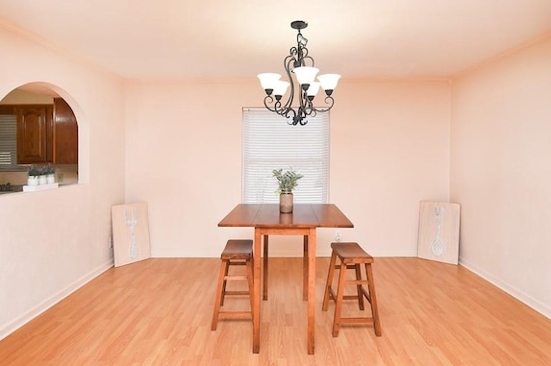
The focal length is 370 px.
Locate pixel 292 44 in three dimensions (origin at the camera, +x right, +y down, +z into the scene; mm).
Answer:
(157, -1265, 3364)

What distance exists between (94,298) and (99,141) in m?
1.75

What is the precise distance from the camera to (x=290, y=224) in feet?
8.61

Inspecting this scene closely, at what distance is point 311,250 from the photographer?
2.53 meters

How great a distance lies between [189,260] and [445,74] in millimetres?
4015

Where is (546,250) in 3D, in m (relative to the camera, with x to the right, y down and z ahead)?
(2.32, 0.57, 3.21)

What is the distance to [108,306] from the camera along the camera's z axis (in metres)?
3.35

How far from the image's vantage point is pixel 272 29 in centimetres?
296

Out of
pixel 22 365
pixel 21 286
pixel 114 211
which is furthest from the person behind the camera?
pixel 114 211

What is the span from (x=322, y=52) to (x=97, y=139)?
8.77 ft

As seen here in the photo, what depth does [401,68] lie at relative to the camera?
14.0ft

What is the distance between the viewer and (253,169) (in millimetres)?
5045

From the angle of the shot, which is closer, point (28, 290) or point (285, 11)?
point (285, 11)

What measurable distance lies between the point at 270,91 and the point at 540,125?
243cm

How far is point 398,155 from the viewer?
499cm

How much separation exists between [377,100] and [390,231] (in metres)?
1.77

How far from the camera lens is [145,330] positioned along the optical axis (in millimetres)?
2887

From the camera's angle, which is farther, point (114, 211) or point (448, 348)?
point (114, 211)

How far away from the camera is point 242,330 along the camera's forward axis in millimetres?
2913

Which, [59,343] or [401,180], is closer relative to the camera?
[59,343]

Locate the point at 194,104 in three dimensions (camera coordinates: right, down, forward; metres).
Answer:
(-1.09, -1.06, 4.95)

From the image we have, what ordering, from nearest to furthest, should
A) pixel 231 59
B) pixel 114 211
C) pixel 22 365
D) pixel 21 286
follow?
pixel 22 365 → pixel 21 286 → pixel 231 59 → pixel 114 211

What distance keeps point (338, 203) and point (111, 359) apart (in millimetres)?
3311
